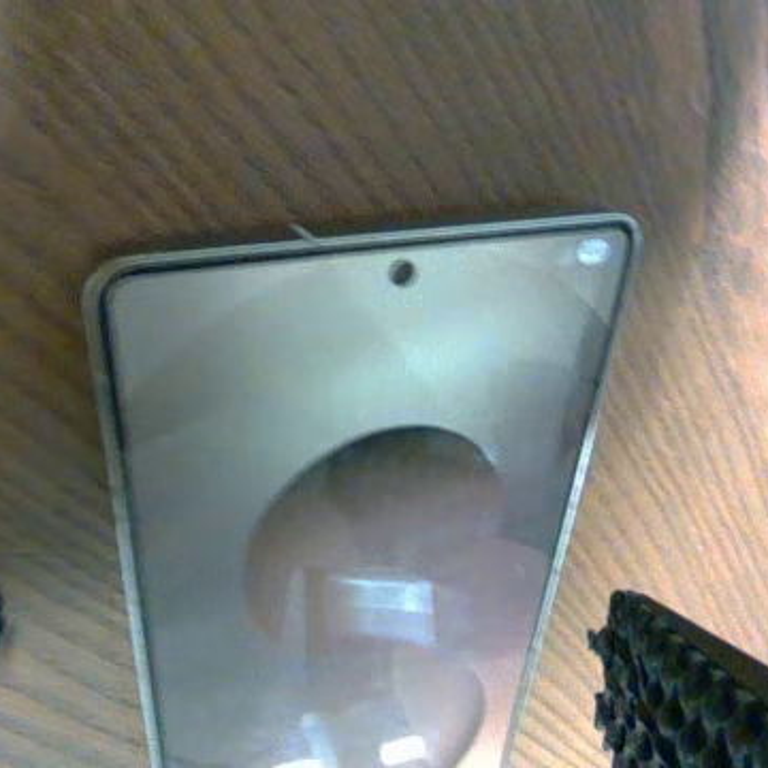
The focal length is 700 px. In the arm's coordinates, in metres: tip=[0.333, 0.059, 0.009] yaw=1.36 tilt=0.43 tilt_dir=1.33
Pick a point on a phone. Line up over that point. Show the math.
Phone: at (348, 376)
Spot straight below the gripper: (263, 566)
Gap right in the image ≈ 0.012 m
Gap up in the image ≈ 0.031 m
Image right, in the arm's axes = (cos(yaw), sin(yaw)) = (cos(1.36), sin(1.36)) = (0.209, 0.978)
Image up, in the arm's axes = (-sin(yaw), cos(yaw)) = (-0.978, 0.209)
Move = gap right * image right + gap up * image up = 0.012 * (0.209, 0.978) + 0.031 * (-0.978, 0.209) = (-0.028, 0.018) m
Target = tip + move = (0.333, 0.059) + (-0.028, 0.018) = (0.305, 0.077) m
Distance to move = sqrt((-0.028)^2 + 0.018^2) = 0.033 m
Lined up before moving (within 0.02 m)? 0.033 >= 0.02, so no
